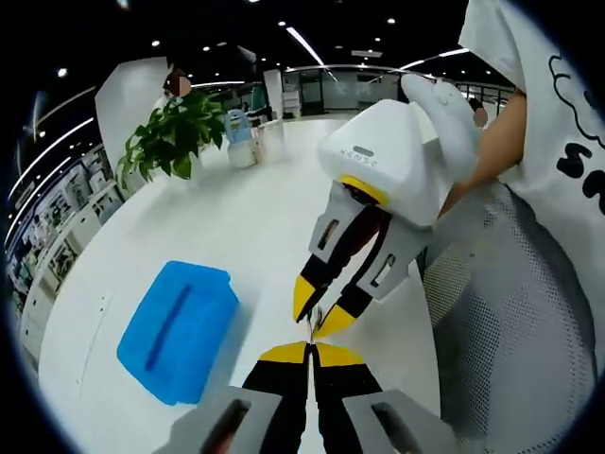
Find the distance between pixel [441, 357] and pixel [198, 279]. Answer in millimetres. 318 mm
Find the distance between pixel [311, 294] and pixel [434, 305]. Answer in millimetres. 168 mm
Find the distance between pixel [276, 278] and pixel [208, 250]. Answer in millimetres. 150 mm
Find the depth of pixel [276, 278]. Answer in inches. 10.5 in
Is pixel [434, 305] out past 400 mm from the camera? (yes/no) No
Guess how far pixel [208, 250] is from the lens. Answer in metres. 0.321 m
